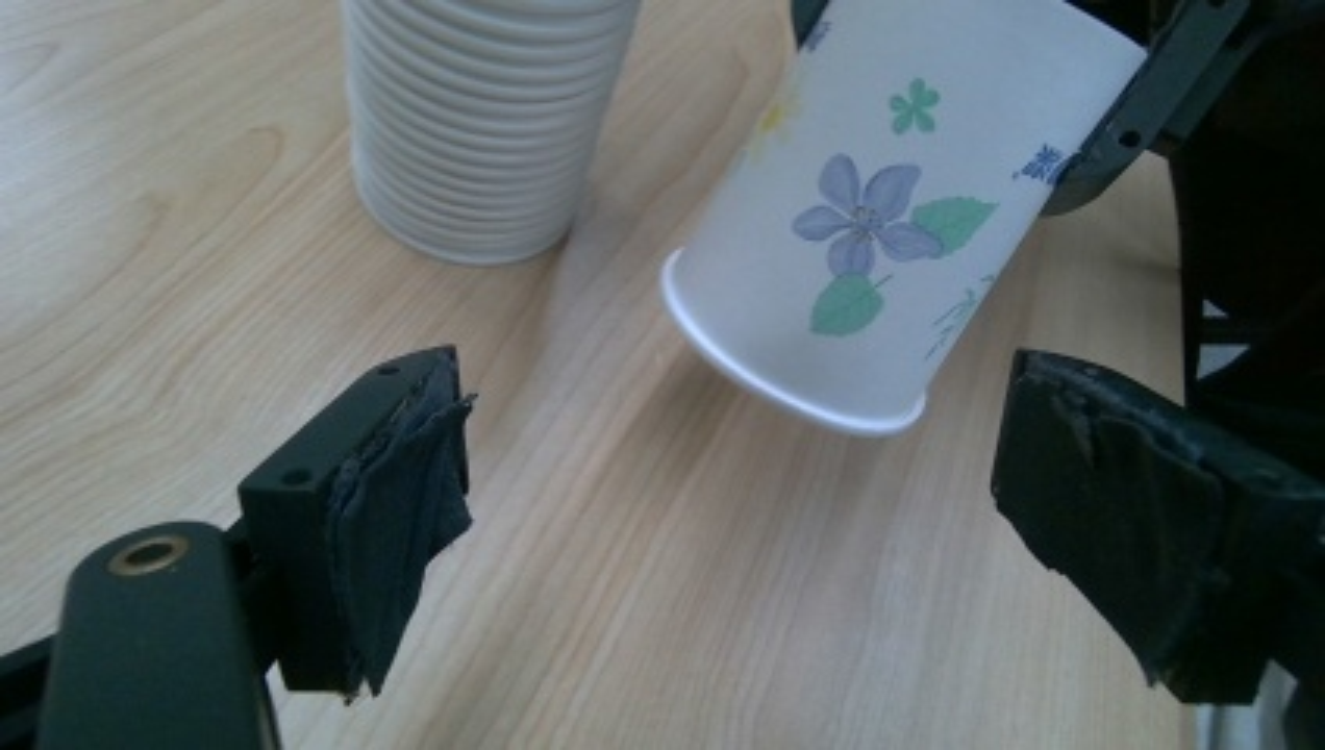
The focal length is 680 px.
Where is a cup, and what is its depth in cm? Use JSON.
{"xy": [945, 95], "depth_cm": 12.1}
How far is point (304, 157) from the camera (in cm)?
21.3
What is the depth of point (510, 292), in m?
0.212
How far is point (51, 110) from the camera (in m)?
0.193
